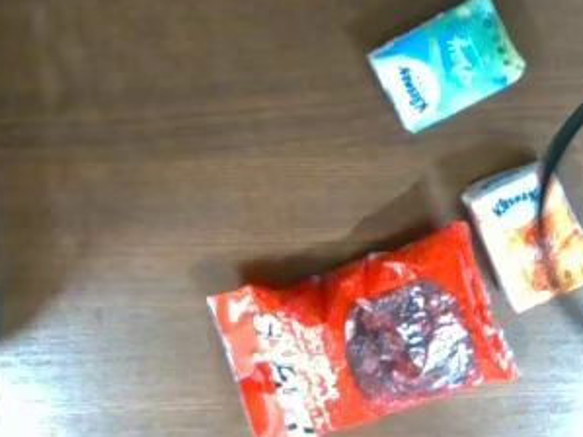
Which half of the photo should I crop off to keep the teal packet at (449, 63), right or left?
left
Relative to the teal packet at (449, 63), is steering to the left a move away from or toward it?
away from
